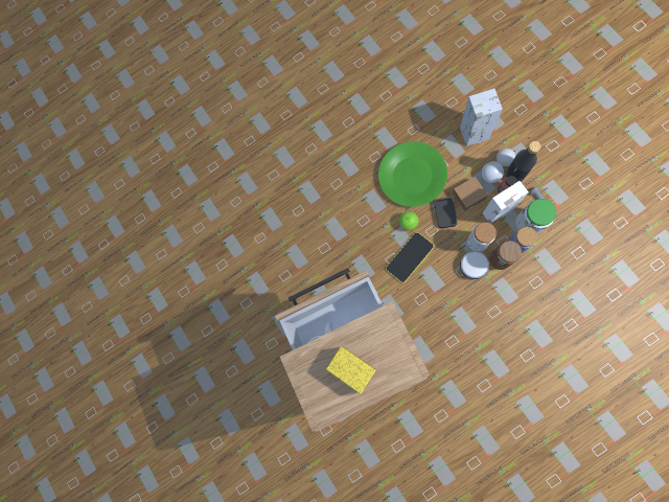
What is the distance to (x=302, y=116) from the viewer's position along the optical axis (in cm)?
167.6

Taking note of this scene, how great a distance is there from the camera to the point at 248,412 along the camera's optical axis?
1520 millimetres

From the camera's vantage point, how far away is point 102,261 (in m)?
1.681

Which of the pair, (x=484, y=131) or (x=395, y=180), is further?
(x=395, y=180)

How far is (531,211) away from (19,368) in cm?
175.1

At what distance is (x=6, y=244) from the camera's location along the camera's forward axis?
1745 millimetres

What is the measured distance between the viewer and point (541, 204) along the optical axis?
4.514 feet

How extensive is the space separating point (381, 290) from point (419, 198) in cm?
32.4

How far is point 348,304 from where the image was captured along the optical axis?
1233 millimetres

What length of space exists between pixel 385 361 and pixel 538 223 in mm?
648

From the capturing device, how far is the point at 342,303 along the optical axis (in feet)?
4.053

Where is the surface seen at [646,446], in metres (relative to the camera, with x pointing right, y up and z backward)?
(0.879, -0.549, -1.353)

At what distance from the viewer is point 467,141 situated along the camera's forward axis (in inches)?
60.78

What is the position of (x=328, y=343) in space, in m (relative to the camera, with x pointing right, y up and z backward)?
(-0.013, -0.209, -1.083)

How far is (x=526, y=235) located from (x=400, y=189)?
41.7 cm

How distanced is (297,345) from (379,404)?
450 mm

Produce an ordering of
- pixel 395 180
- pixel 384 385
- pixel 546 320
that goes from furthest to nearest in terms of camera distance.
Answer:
pixel 395 180
pixel 546 320
pixel 384 385

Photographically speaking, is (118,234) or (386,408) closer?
(386,408)

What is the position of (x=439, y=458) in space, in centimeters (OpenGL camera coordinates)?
(31.1, -61.4, -142.0)

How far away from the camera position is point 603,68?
1.561 metres

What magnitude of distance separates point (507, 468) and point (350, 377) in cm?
69.3

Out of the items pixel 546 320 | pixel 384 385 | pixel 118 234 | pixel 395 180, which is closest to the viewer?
pixel 384 385

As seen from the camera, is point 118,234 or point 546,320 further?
point 118,234
